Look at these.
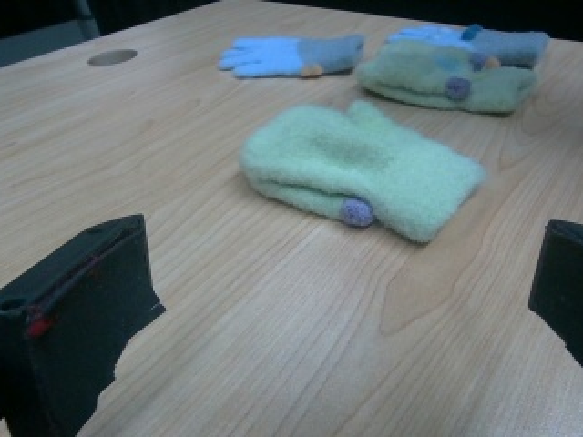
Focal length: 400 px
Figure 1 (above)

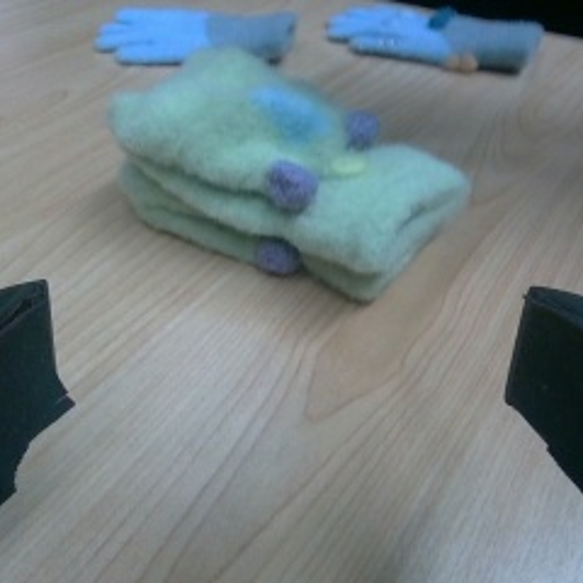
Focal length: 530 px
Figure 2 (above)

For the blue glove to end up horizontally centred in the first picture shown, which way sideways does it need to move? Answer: Left
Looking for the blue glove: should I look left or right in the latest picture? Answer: Left
